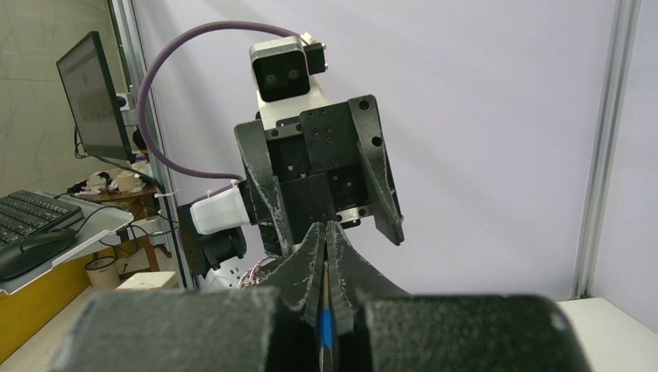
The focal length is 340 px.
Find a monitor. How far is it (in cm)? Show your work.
Pixel: (83, 67)
Endpoints: (76, 44), (108, 156)
Span in pixels = sqrt((108 - 76)^2 + (156 - 44)^2) = 116 px
True span ≈ 21.5 cm
Depth = focal length * true span / span in pixels = 340 * 21.5 / 116 = 63.0 cm
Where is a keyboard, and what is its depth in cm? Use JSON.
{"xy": [35, 213], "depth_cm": 58.2}
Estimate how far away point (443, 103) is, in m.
0.74
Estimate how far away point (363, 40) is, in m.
0.70
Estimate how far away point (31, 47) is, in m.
2.66
